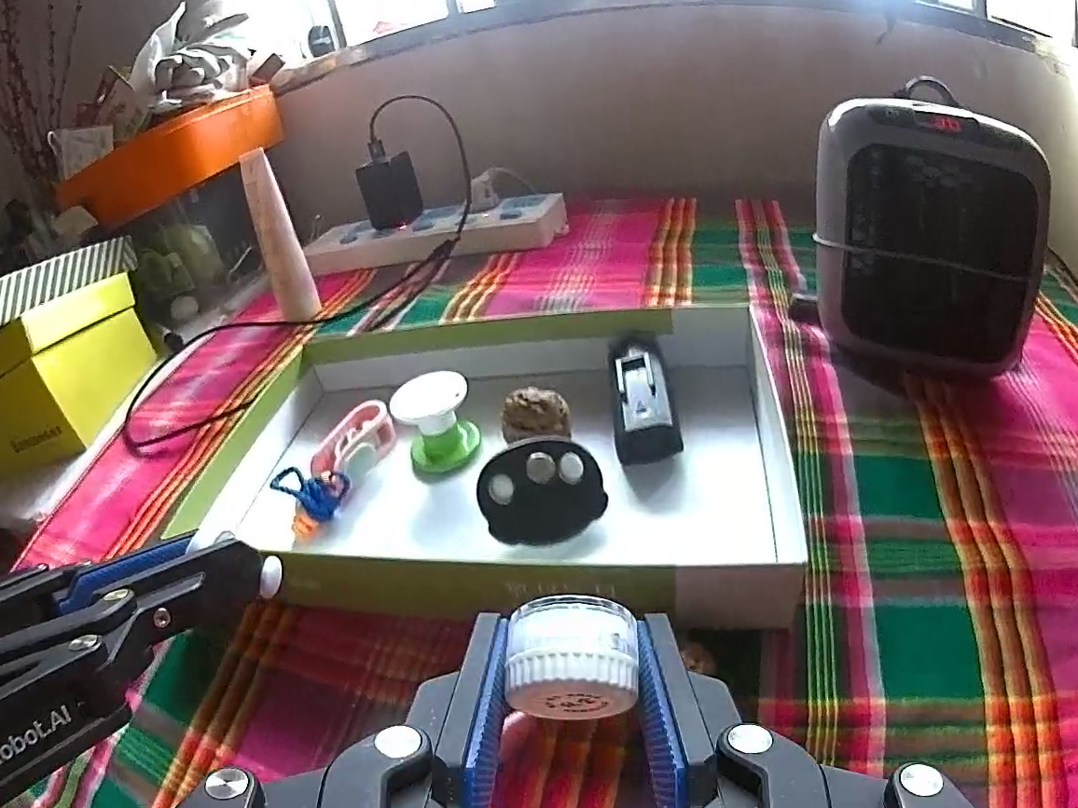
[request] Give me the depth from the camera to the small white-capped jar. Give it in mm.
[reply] around 102 millimetres
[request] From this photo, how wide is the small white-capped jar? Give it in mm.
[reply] around 26 millimetres
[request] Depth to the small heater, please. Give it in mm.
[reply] around 200 millimetres
